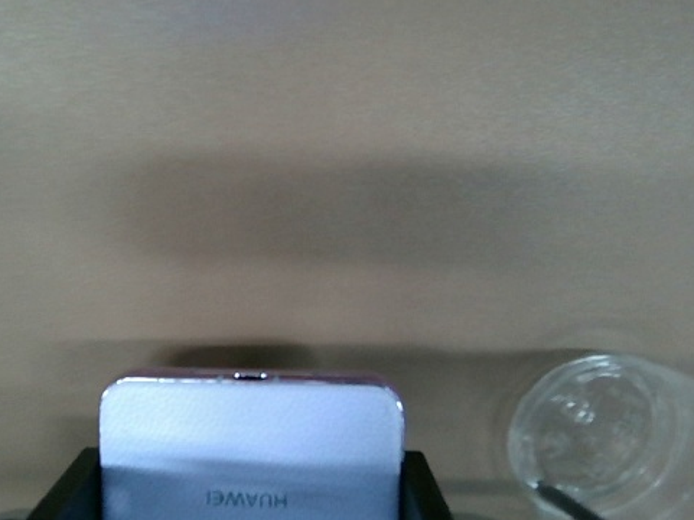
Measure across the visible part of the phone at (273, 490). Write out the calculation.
Real size ≈ 7.0 cm
Edges: (103, 490), (397, 490)
Size in the image = 397 − 103 = 294 px
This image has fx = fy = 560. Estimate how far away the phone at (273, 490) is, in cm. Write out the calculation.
Distance from the camera = focal length × real size ÷ size in the image = 560 × 7.0 ÷ 294 = 13.3 cm
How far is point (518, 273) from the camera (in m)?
0.175
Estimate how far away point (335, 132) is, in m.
0.158
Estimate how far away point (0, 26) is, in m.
0.141
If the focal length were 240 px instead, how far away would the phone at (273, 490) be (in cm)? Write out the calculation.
Distance from the camera = focal length × real size ÷ size in the image = 240 × 7.0 ÷ 294 = 5.7 cm
